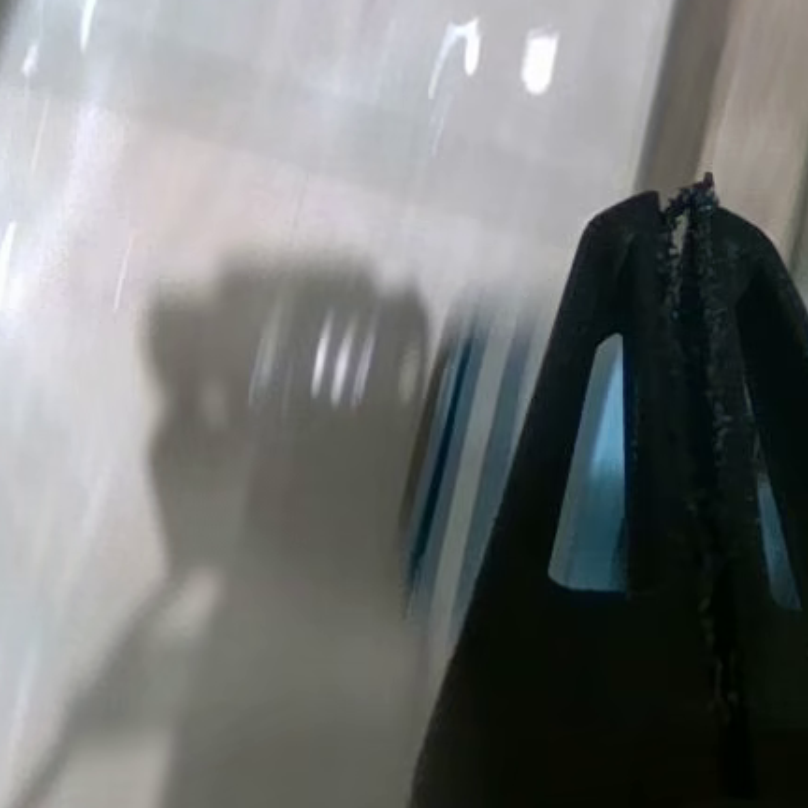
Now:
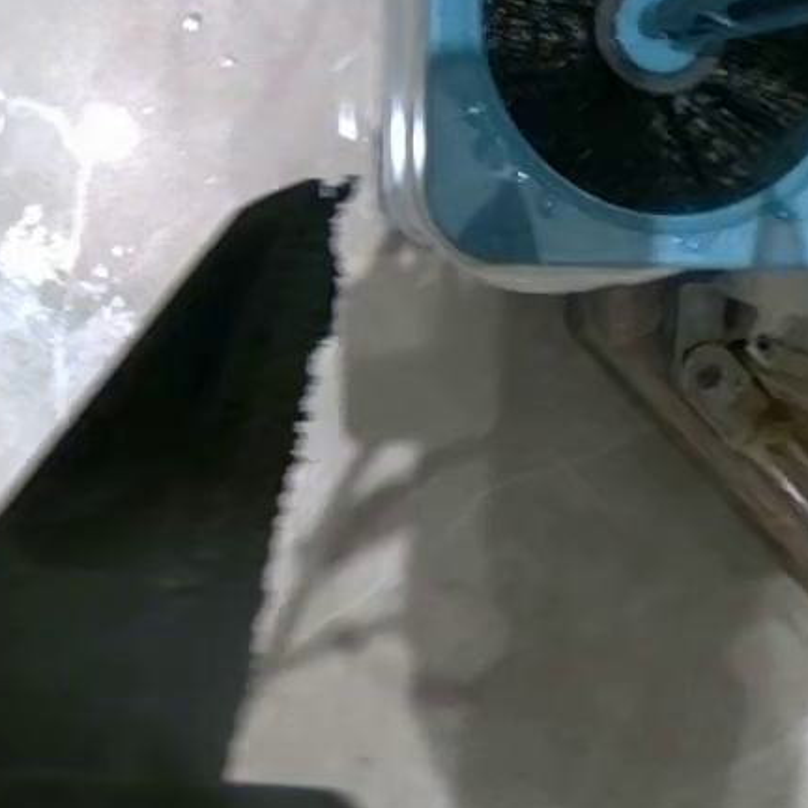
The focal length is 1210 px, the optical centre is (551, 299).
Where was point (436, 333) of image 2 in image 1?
[410, 724]
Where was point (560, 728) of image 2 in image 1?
out of view
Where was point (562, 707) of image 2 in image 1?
out of view
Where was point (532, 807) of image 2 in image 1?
out of view
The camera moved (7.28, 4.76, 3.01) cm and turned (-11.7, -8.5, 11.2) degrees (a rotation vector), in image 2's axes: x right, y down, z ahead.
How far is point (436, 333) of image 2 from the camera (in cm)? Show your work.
In image 1: (410, 724)
Lens distortion: small
Corrected for the turn = (410, 724) rotated by (11.7, 8.5, -11.2) degrees = (650, 463)
Disparity in x = 650 - 436 = 214 px
Pixels from centre = 650 - 551 = 99 px
Depth = (focal length · move right - pixels from centre · move ahead) / disparity = (1210 · 7.28 - 99 · 3.01) / 214 = (8808.8 - 297.99) / 214 = 8510.81 / 214 = 39.8 cm
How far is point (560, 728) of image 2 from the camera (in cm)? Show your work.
In image 1: out of view, so can't triangulate
Estimated depth ≈ 44.0 cm
